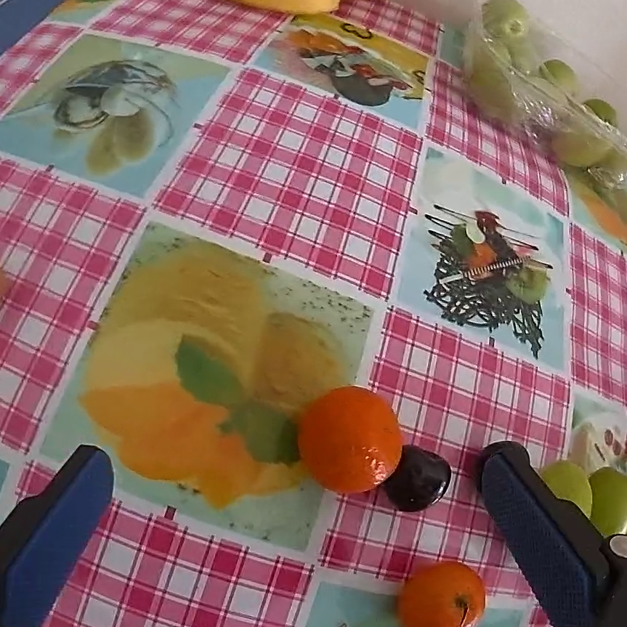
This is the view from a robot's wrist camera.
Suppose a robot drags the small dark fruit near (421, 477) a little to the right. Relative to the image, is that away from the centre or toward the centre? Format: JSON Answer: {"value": "away from the centre"}
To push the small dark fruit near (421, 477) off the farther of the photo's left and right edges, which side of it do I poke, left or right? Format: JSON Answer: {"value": "right"}
